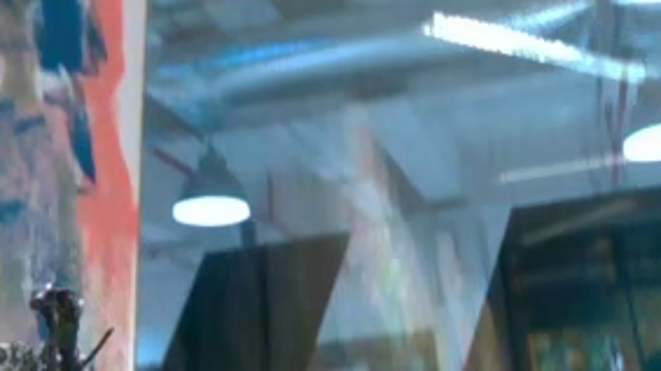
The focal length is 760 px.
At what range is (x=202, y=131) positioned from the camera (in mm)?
1111

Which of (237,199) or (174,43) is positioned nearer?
(237,199)

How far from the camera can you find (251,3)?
3.901 ft

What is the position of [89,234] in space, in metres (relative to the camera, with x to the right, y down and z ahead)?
(-0.278, 0.055, 0.934)

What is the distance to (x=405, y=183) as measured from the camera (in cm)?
101.9

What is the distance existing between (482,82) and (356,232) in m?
0.277

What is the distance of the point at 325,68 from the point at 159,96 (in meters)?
0.246

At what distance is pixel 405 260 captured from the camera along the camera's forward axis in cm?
97.9

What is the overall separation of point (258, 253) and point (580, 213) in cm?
42.3

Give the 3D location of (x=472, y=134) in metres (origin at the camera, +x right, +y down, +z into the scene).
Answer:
(0.196, -0.071, 1.028)

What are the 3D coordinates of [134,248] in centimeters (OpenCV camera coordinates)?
(-24.9, 7.9, 102.2)

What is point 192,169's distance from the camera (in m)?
1.088

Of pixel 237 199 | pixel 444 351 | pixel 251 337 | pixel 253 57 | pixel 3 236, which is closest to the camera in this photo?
pixel 3 236

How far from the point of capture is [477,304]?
93.9 cm

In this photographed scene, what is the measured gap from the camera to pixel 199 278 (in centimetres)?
102.9

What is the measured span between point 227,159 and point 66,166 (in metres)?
0.236

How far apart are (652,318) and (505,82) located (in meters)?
0.371

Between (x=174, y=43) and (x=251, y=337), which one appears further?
(x=174, y=43)

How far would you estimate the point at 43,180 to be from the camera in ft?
2.859

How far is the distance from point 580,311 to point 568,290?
0.094ft

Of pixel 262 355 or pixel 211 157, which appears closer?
pixel 262 355

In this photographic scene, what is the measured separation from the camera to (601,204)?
95.8cm

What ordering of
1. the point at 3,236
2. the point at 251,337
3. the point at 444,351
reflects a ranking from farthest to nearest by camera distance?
the point at 251,337 → the point at 444,351 → the point at 3,236
